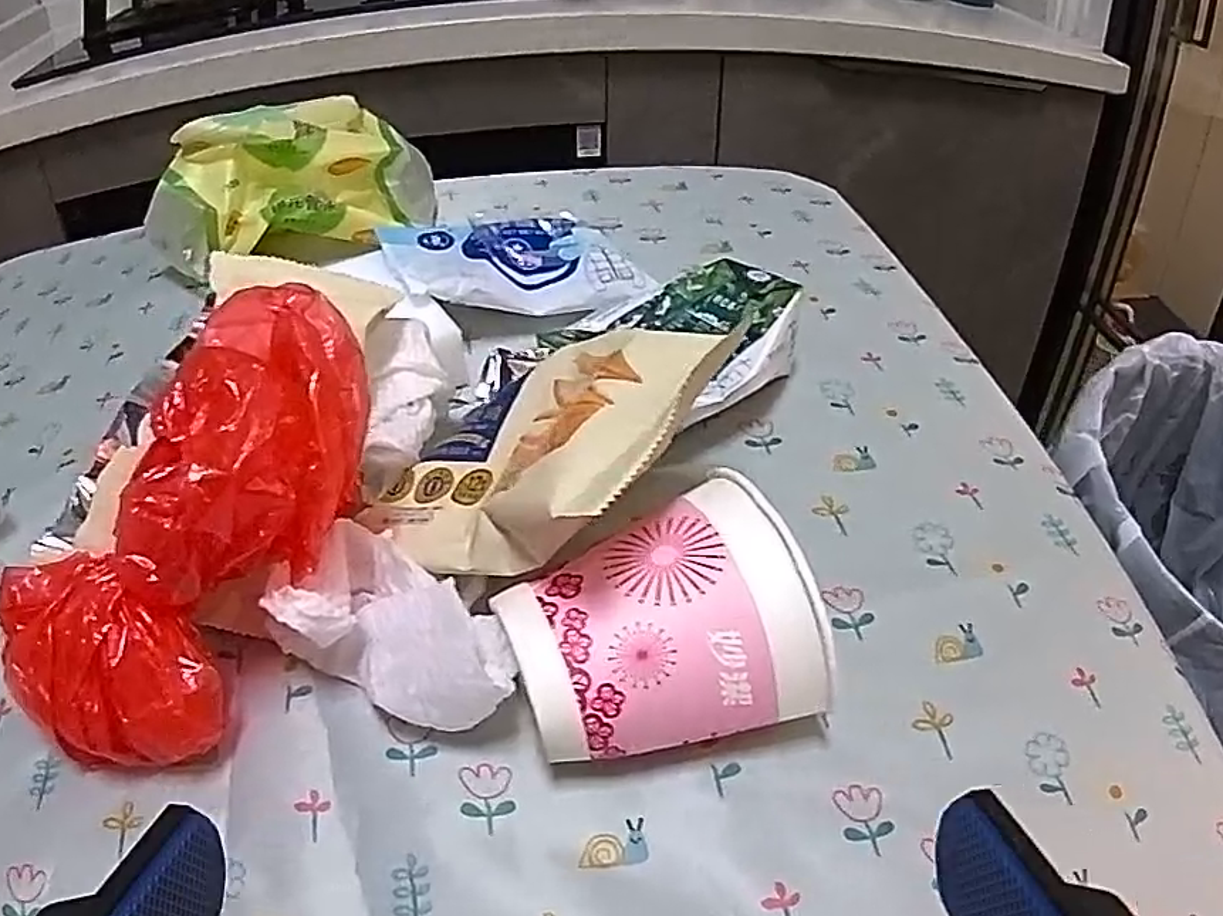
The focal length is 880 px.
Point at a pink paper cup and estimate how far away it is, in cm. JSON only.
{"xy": [671, 635], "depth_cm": 23.3}
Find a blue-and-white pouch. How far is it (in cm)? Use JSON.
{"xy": [514, 259], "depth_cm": 41.6}
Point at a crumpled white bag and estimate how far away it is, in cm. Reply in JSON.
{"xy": [415, 642], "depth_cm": 25.4}
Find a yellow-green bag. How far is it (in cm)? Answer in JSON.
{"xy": [287, 188], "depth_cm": 45.1}
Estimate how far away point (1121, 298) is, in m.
1.001
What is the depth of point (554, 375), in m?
0.306
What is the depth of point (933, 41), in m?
0.761
